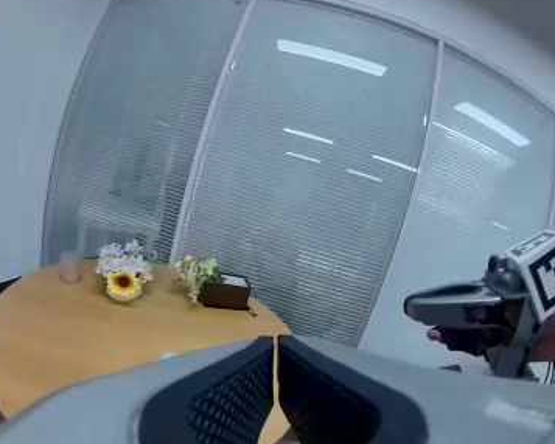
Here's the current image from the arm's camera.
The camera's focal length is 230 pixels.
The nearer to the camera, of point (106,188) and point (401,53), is point (401,53).
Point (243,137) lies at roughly 1182 millimetres from the camera.
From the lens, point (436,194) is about 1139 millimetres away.
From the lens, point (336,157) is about 1162 millimetres away.
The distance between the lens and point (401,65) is 1095 millimetres.
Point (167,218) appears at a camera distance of 1248 millimetres.
